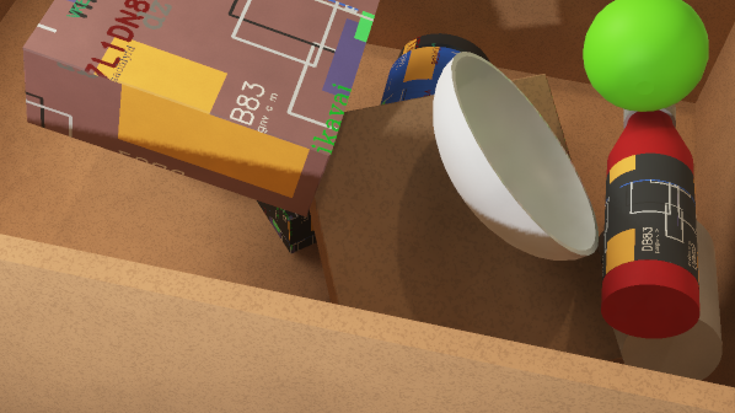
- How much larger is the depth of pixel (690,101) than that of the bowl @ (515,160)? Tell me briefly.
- Looks like 7.8 inches.
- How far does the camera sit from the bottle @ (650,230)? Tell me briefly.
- I'd say 17.7 inches.
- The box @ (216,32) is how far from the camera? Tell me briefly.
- About 18.3 inches from the camera.
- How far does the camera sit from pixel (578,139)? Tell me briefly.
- Roughly 27.4 inches.
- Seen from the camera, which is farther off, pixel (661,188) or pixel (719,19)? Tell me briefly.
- Pixel (719,19) is deeper.
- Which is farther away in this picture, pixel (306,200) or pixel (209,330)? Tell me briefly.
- That's pixel (306,200).
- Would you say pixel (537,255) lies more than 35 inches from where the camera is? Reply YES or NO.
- NO
